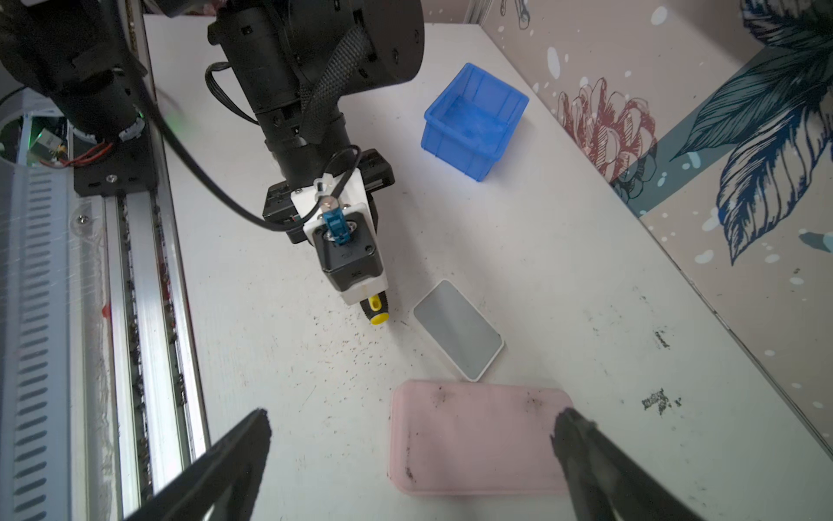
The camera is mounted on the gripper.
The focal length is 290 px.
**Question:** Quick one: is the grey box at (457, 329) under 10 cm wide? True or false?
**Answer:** True

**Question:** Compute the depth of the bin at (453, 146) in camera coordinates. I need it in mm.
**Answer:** Roughly 463 mm

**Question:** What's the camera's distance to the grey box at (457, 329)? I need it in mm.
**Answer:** Roughly 339 mm

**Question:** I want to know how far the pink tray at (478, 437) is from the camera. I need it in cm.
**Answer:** Roughly 28.5 cm

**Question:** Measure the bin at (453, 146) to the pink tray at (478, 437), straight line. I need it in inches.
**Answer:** Roughly 14.7 in

